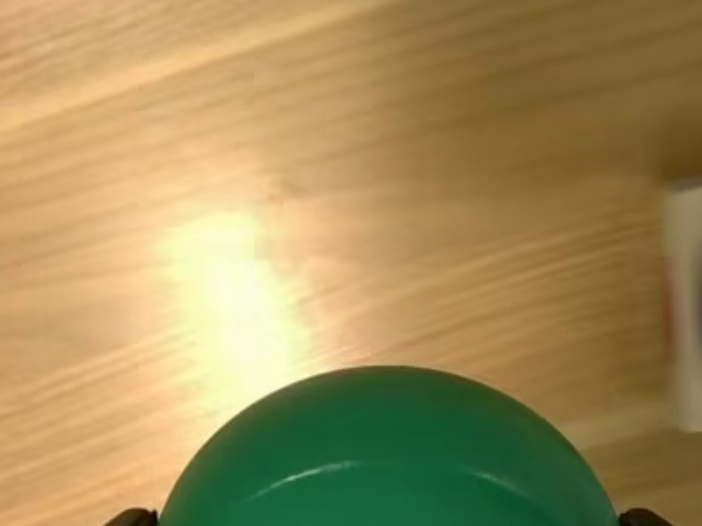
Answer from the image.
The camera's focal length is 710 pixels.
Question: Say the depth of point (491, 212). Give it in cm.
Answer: I'd say 23.5 centimeters.

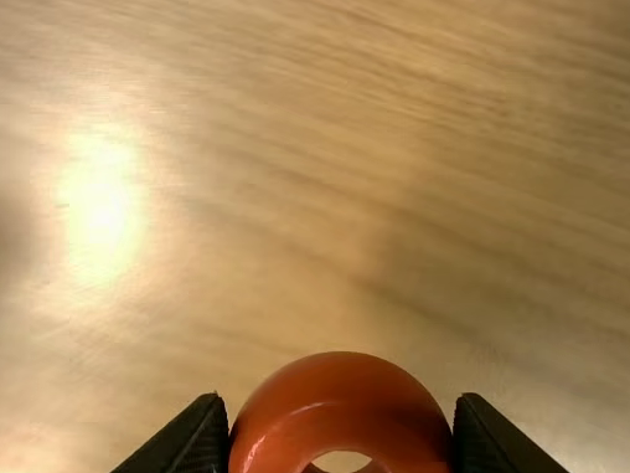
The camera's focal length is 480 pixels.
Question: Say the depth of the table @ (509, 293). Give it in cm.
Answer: I'd say 14.6 centimeters.

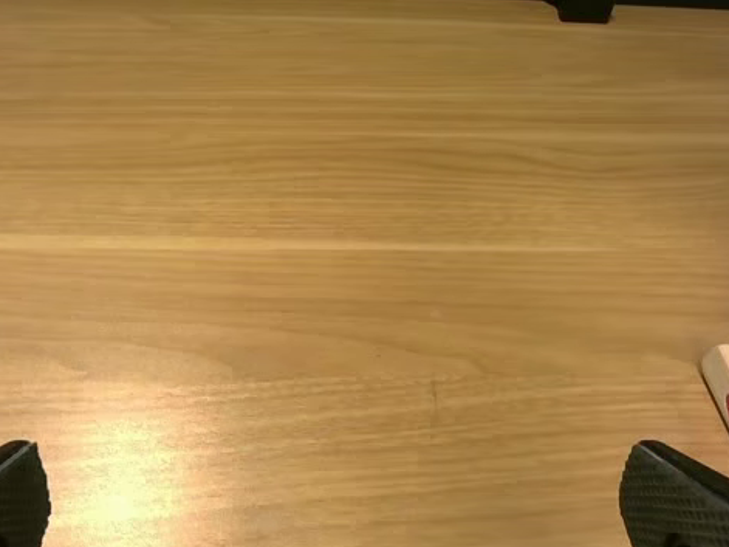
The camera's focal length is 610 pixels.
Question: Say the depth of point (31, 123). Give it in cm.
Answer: I'd say 36.2 centimeters.

